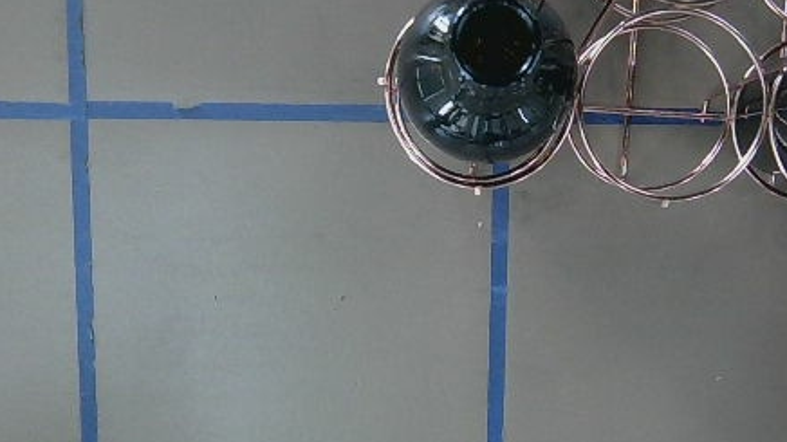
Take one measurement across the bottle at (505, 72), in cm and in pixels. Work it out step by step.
Physical span ≈ 7.1 cm
Opposite edges: (396, 72), (576, 72)
Apparent span = 576 - 396 = 180 px
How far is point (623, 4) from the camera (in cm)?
48.1
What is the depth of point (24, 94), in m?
0.479
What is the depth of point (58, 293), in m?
0.492
